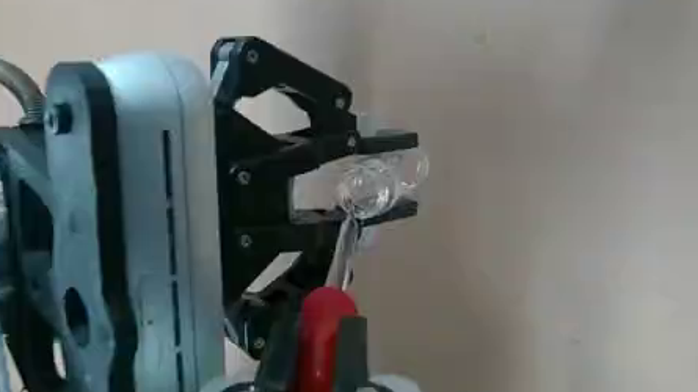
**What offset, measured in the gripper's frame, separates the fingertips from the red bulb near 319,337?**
Left by 0.000 meters, then up by 0.008 meters, then back by 0.013 meters.

